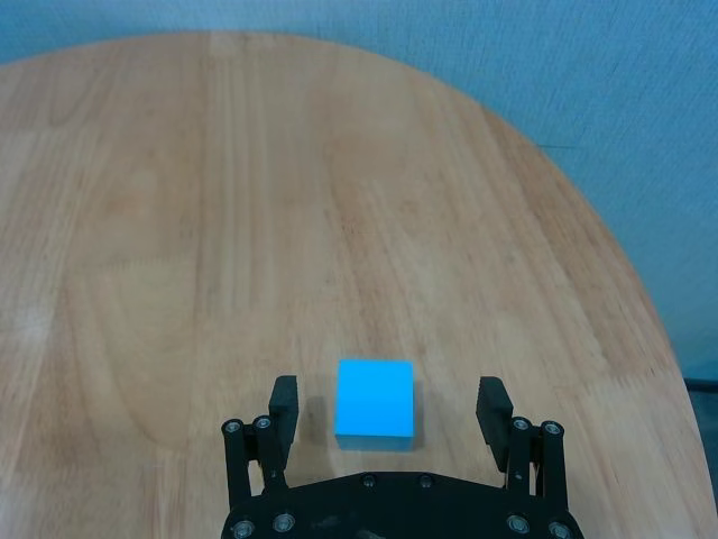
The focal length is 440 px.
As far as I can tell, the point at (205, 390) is 8.2 inches from the camera.
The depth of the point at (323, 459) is 7.5 inches.
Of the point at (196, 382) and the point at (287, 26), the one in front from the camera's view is the point at (196, 382).
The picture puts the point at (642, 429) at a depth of 7.5 inches.
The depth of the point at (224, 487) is 7.3 inches.
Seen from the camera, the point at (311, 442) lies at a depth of 7.6 inches.
